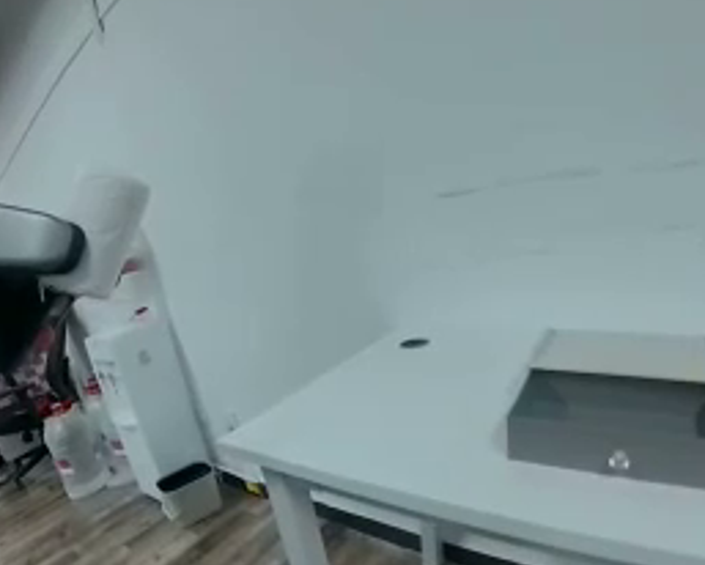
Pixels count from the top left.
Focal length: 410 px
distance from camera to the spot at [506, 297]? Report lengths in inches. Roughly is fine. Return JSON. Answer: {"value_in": 33}
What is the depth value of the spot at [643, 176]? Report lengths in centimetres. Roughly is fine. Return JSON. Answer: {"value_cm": 68}
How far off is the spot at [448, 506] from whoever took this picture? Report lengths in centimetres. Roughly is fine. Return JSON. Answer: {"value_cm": 35}
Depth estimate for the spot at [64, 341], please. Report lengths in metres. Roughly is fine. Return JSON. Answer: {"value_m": 2.21}
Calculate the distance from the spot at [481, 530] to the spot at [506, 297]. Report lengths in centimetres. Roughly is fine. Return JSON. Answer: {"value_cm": 58}
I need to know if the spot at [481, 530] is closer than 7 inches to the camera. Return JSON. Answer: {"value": false}
